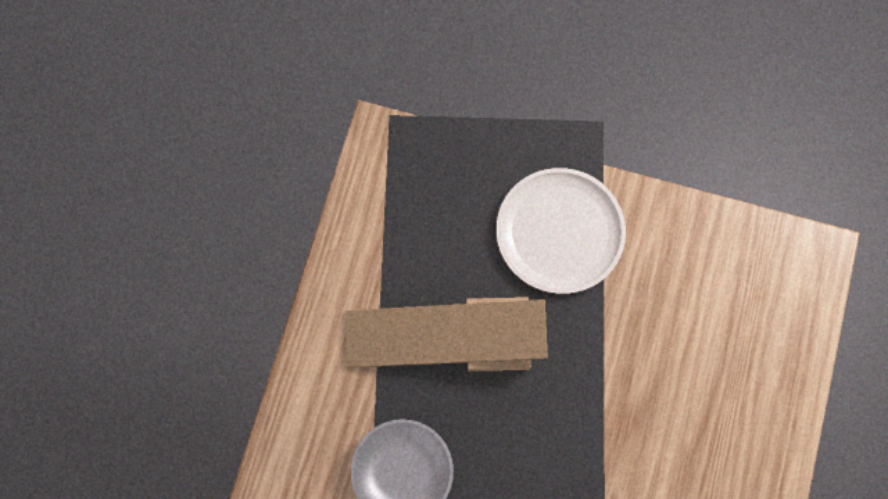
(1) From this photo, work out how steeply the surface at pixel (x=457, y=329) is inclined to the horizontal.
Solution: 12°
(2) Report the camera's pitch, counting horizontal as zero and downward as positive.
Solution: 77°
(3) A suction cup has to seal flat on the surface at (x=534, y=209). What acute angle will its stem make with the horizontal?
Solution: 90°
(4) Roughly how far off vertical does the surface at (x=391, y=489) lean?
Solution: 88°
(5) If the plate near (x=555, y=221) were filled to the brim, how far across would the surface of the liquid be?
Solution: 0.12 meters
